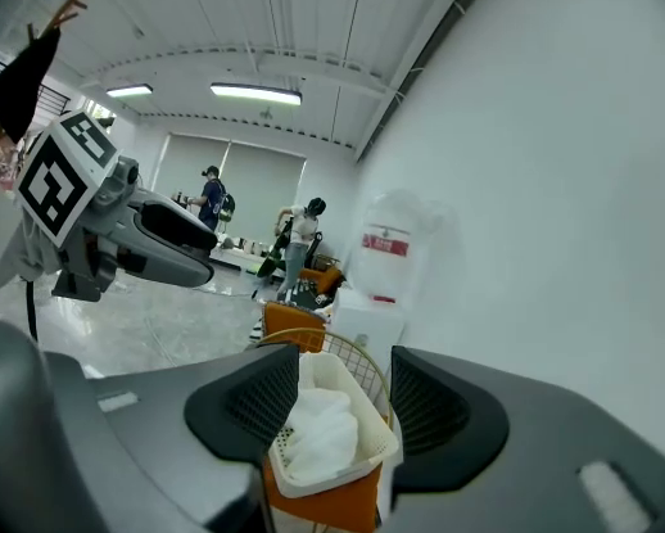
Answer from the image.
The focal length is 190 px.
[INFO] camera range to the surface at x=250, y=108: 2.59m
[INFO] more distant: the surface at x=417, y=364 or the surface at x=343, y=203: the surface at x=343, y=203
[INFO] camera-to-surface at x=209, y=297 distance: 2.19m
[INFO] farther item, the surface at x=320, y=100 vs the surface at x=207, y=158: the surface at x=207, y=158
